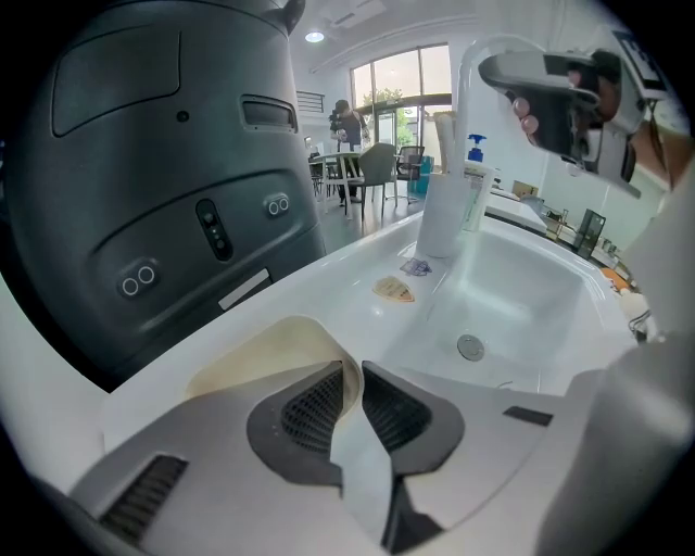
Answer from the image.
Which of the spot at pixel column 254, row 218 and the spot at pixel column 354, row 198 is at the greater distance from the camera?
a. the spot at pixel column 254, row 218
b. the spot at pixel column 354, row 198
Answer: b.
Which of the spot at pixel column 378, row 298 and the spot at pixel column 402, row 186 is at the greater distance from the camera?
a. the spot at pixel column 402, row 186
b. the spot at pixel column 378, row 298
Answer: a.
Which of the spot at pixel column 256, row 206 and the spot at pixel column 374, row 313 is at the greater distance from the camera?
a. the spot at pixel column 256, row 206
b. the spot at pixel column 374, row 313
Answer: a.
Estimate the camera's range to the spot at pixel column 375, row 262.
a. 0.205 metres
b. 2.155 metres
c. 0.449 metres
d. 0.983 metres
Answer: a.
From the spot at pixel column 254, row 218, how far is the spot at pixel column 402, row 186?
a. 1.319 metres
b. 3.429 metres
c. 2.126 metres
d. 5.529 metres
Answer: b.
